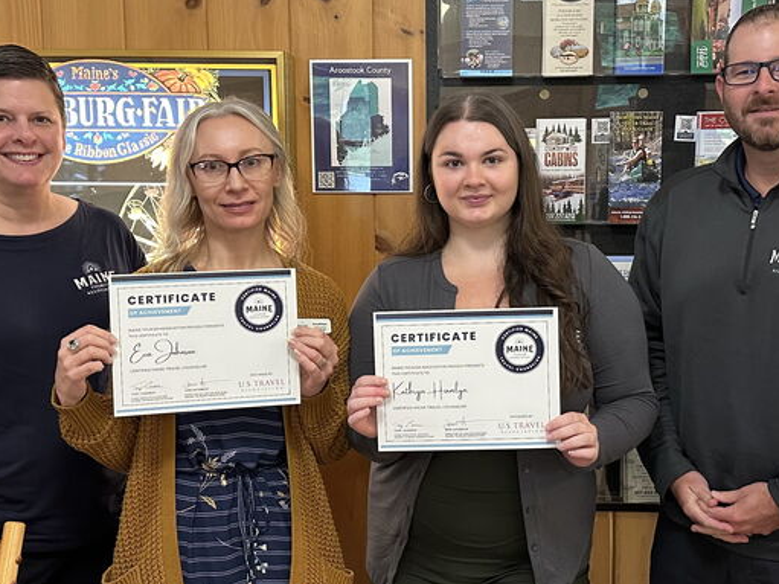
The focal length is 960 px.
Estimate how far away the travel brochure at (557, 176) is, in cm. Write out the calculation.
Endpoints: (561, 118), (560, 222)
True size: about 24.7 cm
Size in pixels = sqrt((561 - 560)^2 + (222 - 118)^2) = 104 px
Depth = focal length * true size / size in pixels = 960 * 24.7 / 104 = 228.0 cm
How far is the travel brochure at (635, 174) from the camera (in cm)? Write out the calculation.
Endpoints: (636, 111), (633, 223)
True size: about 26.6 cm
Size in pixels = sqrt((636 - 633)^2 + (223 - 111)^2) = 112 px
Depth = focal length * true size / size in pixels = 960 * 26.6 / 112 = 228.0 cm
